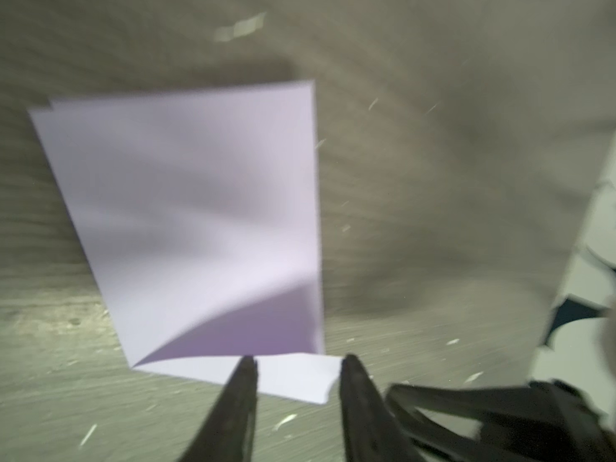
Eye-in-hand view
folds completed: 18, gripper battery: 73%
[request] Is distance camera to the surface at x=419, y=138 smaller than 32cm? Return a boolean.
[reply] true
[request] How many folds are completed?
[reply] 18 folds
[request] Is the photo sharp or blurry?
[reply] The photo is somewhat blurry, especially toward the right side.
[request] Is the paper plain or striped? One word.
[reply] Plain
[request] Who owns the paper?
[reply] I can't tell from the photo who owns the paper.
[request] distance camera the point near x=189, y=216
Report lengths in cm. No need to be exact.
[reply] about 12cm
